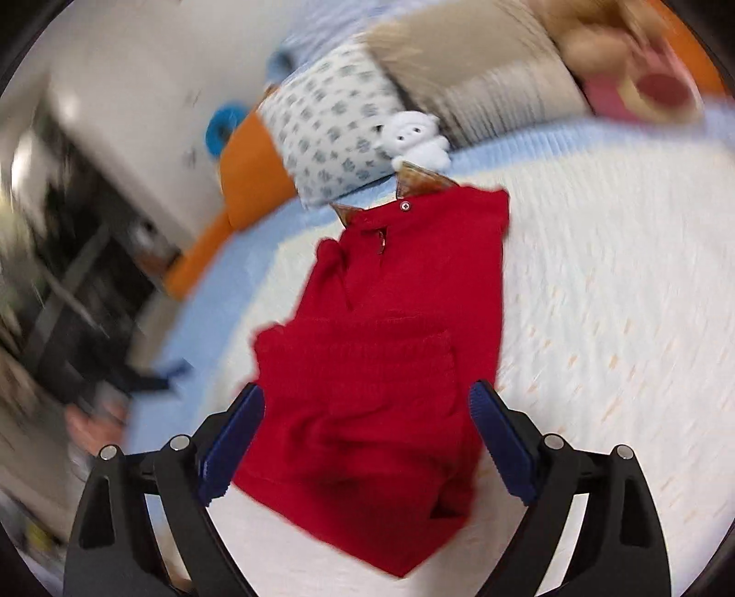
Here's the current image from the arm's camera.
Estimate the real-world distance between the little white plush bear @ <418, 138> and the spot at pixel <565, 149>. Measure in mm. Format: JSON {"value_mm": 303}
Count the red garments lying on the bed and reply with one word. One
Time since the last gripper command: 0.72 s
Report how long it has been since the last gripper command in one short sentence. It has been 0.72 s since the last gripper command.
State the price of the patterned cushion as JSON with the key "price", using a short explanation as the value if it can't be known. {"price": "can't tell from the photo"}
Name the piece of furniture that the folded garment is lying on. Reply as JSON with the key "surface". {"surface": "bed"}
